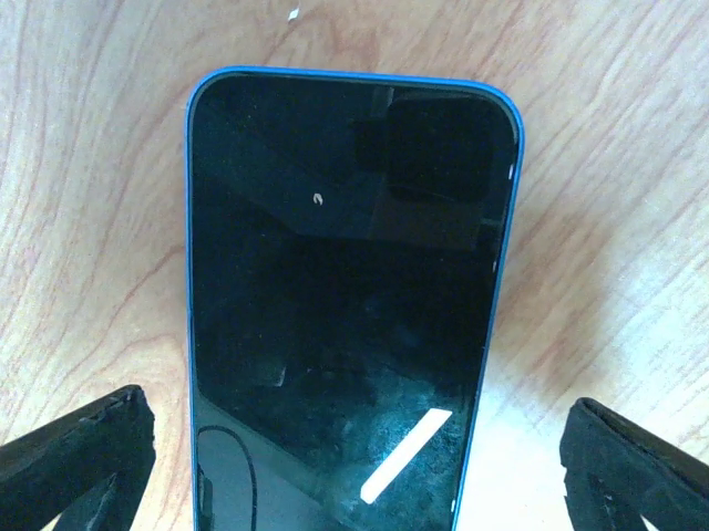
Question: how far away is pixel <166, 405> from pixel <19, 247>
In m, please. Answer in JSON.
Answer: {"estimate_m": 0.060}

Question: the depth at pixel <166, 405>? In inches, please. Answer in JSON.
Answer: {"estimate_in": 4.9}

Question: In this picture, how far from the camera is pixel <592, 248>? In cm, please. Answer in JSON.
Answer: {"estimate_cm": 9.6}

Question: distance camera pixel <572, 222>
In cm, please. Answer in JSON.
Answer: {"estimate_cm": 9.5}

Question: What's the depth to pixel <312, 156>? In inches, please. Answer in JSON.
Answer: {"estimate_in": 3.7}

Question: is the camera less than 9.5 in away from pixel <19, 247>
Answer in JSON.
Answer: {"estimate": true}

